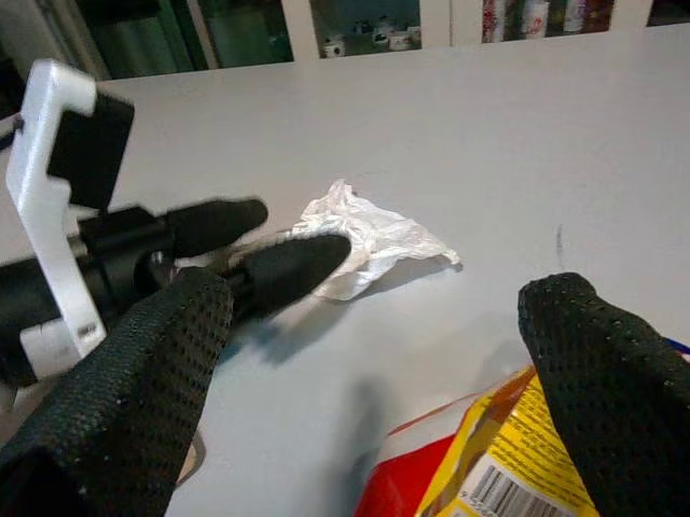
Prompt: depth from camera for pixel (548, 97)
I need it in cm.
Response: about 37.0 centimeters

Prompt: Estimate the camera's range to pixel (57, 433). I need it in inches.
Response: about 2.1 inches

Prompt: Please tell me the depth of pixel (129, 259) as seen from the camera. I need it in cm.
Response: about 16.9 centimeters

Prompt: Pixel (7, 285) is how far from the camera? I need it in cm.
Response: about 15.3 centimeters

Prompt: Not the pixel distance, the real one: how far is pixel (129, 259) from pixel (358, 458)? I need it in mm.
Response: about 114 millimeters

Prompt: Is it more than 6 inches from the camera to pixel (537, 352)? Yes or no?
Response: no

